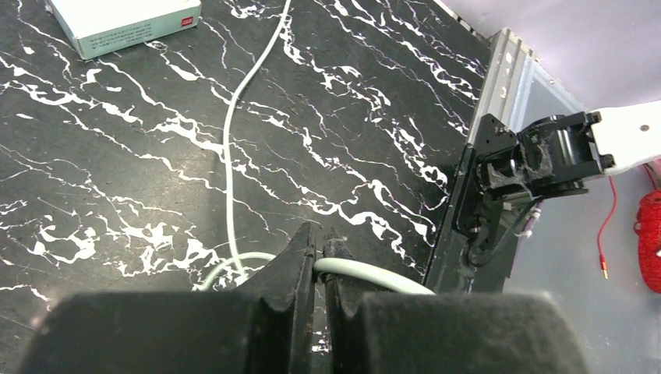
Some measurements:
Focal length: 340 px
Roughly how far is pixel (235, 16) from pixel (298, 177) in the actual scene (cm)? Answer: I get 19.2 cm.
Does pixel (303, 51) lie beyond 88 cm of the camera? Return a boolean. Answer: false
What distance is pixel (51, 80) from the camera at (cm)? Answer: Close to 28.3 cm.
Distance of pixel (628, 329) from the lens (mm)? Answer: 545 mm from the camera.
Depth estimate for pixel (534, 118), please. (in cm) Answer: Estimated at 56.1 cm.
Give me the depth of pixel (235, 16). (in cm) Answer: About 37.0 cm from the camera.
